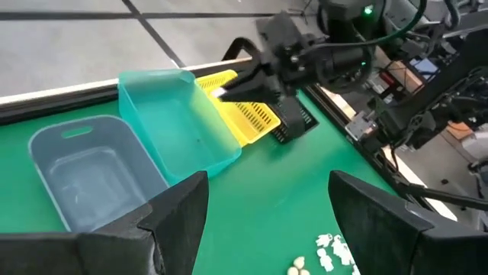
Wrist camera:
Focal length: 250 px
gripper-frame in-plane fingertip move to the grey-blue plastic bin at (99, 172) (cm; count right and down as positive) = [-20, 10]
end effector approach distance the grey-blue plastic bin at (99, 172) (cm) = 19
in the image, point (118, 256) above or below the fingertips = below
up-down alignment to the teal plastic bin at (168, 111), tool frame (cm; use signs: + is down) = 5
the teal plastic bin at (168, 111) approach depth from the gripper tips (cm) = 34
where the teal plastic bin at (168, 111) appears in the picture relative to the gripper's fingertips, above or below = above
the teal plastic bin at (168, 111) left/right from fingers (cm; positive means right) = -15
